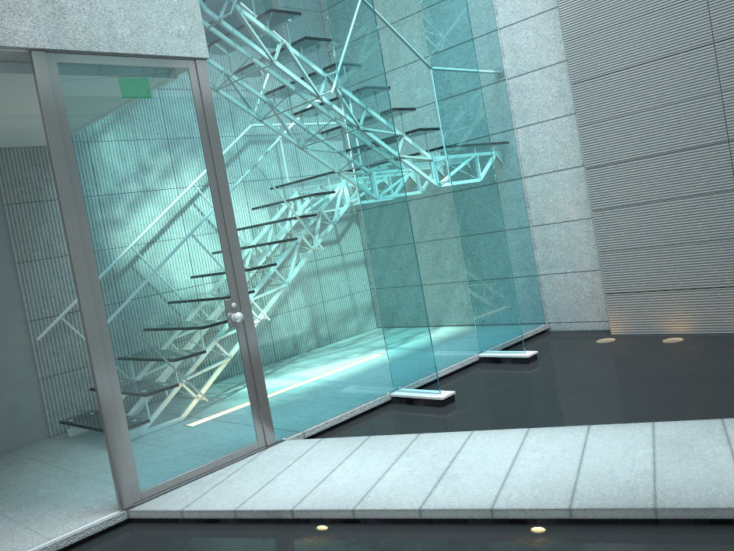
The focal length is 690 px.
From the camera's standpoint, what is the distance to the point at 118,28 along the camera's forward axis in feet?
10.5

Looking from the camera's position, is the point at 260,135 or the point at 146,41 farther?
the point at 260,135

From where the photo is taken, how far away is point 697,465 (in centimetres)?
248

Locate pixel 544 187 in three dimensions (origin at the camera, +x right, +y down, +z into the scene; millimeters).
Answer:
(1420, -705, 5466)

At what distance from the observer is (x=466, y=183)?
483 cm

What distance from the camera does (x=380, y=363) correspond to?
4.29m

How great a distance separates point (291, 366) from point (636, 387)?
1877mm

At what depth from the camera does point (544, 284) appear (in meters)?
5.62

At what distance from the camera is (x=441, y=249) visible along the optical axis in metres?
4.79

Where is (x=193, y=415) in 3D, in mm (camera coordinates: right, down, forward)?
(-843, 680, 3378)

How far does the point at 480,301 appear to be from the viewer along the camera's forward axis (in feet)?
16.2

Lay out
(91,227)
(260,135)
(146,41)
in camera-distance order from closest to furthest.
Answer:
(91,227) → (146,41) → (260,135)

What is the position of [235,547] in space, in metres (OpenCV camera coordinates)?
(-0.50, 1.03, 2.65)

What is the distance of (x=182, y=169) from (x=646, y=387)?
2.68 meters

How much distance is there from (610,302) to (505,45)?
2.20 meters

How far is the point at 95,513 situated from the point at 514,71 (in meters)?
4.30

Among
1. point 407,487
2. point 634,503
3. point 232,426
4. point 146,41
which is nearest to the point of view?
point 634,503

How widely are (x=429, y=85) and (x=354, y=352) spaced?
6.53 feet

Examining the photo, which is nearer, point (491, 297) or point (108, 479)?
point (108, 479)

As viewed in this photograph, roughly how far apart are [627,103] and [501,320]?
5.68ft

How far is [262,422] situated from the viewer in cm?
365

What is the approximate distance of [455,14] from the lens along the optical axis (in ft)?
15.2
